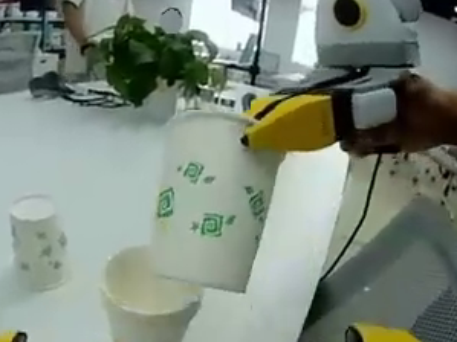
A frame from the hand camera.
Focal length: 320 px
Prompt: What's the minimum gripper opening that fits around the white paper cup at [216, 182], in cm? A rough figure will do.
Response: Around 6 centimeters.

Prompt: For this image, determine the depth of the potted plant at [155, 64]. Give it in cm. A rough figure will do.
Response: Around 82 centimeters.

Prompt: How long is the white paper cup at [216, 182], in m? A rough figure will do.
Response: Around 0.08 meters.

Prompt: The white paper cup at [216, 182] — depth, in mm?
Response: Around 153 millimeters.

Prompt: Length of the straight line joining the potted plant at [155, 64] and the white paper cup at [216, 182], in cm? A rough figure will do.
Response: Around 74 centimeters.

